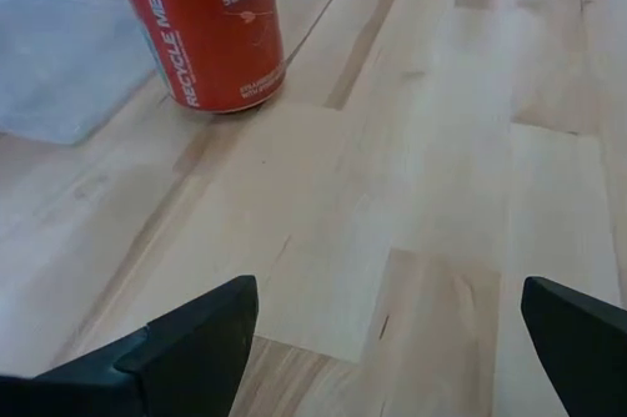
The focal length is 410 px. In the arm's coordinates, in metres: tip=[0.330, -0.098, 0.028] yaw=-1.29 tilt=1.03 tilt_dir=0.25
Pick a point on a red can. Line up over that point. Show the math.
Red can: pixel (215, 41)
Spot straight below the gripper: (381, 347)
Error right in the image ≈ -0.072 m
Error up in the image ≈ 0.121 m
Image right, in the arm's axes = (cos(yaw), sin(yaw)) = (cos(-1.29), sin(-1.29)) = (0.277, -0.961)
Image up, in the arm's axes = (-sin(yaw), cos(yaw)) = (0.961, 0.277)
Move = error right · image right + error up · image up = -0.072 · (0.277, -0.961) + 0.121 · (0.961, 0.277) = (0.096, 0.103) m
New position = tip + move = (0.330, -0.098) + (0.096, 0.103) = (0.426, 0.005) m
Distance to move = √(0.096² + 0.103²) = 0.141 m
Lined up before moving (within 0.02 m)? 0.141 ≥ 0.02, so no
